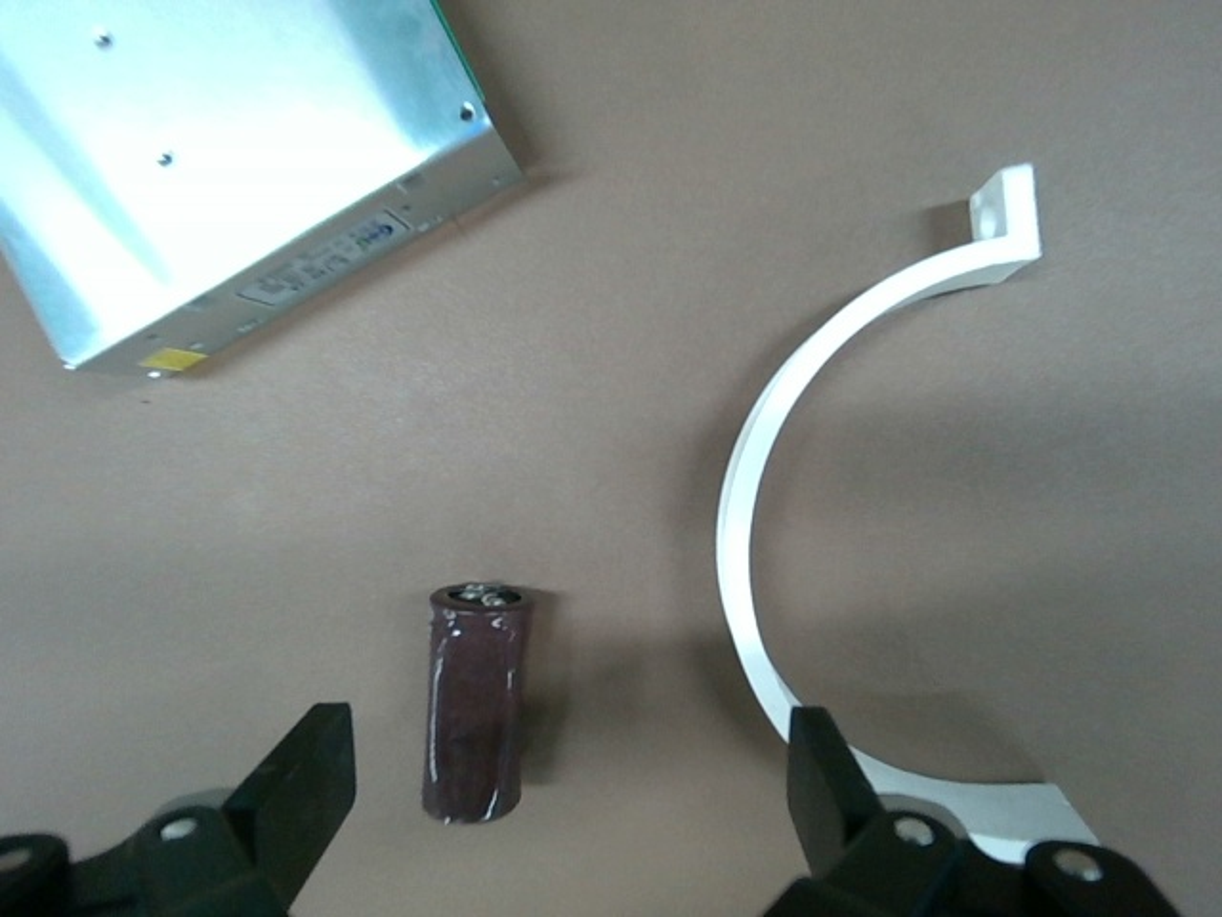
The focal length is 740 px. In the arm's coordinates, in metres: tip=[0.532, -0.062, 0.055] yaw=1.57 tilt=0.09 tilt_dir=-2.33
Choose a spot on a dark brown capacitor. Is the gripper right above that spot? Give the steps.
Dark brown capacitor: pixel (482, 619)
Where the gripper would land: (597, 665)
Error right in the picture: about -0.029 m
Error up in the picture: about 0.021 m
Picture right, in the arm's axes = (cos(yaw), sin(yaw)) = (cos(1.57), sin(1.57)) = (0.001, 1.000)
Picture up, in the arm's axes = (-sin(yaw), cos(yaw)) = (-1.000, 0.001)
Move = error right * picture right + error up * picture up = -0.029 * (0.001, 1.000) + 0.021 * (-1.000, 0.001) = (-0.021, -0.029) m
Target = tip + move = (0.532, -0.062) + (-0.021, -0.029) = (0.511, -0.091) m
Distance to move = sqrt((-0.021)^2 + (-0.029)^2) = 0.036 m
Lined up (within 0.02 m)? 0.036 >= 0.02, so no
